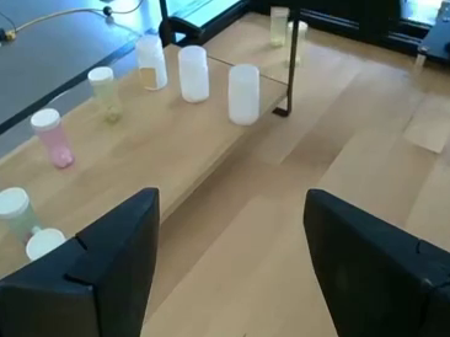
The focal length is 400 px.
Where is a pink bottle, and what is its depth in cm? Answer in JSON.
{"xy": [46, 121], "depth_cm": 37.9}
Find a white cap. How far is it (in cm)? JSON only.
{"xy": [48, 236], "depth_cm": 28.2}
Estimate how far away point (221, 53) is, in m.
0.641
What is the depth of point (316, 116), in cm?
51.8
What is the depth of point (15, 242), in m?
0.353
